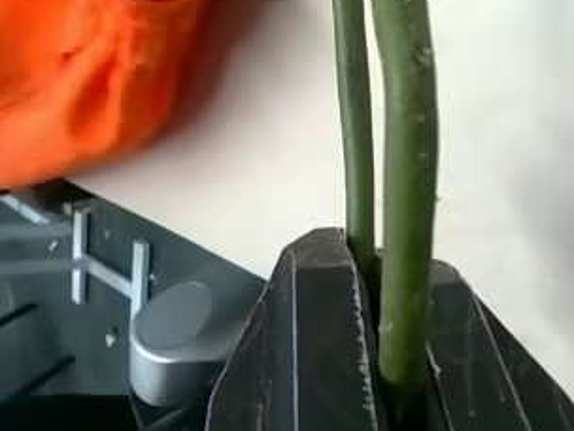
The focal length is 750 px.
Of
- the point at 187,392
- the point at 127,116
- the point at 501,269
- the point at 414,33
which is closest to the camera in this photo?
the point at 414,33

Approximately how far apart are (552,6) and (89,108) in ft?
0.421

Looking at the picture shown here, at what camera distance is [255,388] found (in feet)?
0.214

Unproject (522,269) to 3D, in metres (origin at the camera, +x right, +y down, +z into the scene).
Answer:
(0.041, 0.009, 0.130)

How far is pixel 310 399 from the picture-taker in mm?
61

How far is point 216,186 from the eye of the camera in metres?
0.206

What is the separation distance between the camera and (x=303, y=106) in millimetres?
173

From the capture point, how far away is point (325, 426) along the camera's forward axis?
0.059 m

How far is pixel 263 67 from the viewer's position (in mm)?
184

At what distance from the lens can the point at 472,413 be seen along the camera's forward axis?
0.062 metres

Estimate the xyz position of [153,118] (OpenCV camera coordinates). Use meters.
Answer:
(-0.035, -0.026, 0.199)

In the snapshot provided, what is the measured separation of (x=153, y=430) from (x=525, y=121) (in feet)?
1.101

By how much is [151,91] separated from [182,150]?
0.098ft

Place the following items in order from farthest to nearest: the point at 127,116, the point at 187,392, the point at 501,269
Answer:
the point at 187,392
the point at 127,116
the point at 501,269

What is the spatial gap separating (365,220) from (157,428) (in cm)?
36.0

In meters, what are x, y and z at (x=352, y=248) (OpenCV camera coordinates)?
(0.007, 0.004, 0.084)

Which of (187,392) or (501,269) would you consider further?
(187,392)

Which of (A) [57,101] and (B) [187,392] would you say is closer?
(A) [57,101]

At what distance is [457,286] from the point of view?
0.076 m

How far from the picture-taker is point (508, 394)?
0.210 ft

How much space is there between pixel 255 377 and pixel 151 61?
131mm
